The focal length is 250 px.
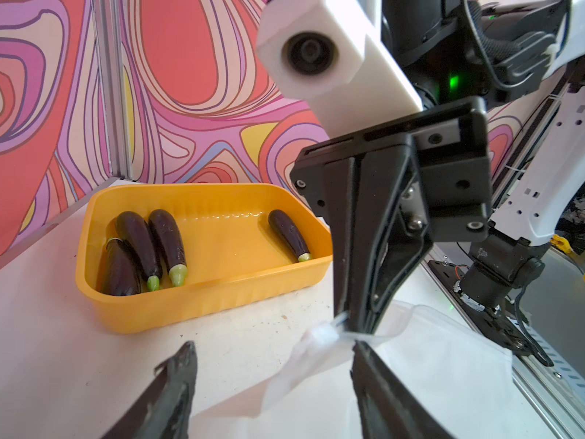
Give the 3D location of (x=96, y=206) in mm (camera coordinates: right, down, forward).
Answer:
(-289, -18, 337)

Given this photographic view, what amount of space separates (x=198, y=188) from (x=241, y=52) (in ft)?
0.967

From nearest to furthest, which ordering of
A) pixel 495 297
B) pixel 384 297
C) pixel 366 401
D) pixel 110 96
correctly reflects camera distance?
pixel 366 401, pixel 384 297, pixel 495 297, pixel 110 96

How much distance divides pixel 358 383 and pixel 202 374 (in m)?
0.232

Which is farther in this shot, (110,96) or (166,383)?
(110,96)

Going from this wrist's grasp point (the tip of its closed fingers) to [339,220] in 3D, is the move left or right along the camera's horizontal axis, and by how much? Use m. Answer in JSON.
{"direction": "right", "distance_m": 0.032}

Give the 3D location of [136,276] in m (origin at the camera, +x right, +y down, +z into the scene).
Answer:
(-0.203, 0.069, 0.302)

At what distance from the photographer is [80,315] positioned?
0.270 meters

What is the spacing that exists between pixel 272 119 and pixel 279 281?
389mm

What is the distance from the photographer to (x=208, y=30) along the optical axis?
48.9 centimetres

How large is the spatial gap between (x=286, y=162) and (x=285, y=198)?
0.490ft

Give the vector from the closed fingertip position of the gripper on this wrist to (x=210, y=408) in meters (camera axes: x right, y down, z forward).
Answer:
(-0.073, 0.123, 0.139)

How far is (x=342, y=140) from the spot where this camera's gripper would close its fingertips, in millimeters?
121

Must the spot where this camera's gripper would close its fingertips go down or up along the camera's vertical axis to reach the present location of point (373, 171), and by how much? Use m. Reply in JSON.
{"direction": "up", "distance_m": 0.073}

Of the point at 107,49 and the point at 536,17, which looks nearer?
the point at 536,17

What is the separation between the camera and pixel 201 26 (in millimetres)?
485

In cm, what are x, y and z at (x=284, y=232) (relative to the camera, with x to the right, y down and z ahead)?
(-1.7, 2.2, 47.2)

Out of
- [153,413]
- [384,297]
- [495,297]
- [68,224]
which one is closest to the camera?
[153,413]

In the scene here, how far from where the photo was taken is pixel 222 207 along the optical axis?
0.496 metres

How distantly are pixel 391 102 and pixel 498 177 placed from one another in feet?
2.564

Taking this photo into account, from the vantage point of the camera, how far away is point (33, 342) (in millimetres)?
236

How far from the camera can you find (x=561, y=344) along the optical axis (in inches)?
17.88

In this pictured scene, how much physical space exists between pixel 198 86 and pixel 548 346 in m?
0.798

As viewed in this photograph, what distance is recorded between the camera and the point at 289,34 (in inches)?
3.90

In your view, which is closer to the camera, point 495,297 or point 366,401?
point 366,401

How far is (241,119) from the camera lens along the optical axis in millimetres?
577

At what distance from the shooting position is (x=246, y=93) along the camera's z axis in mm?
552
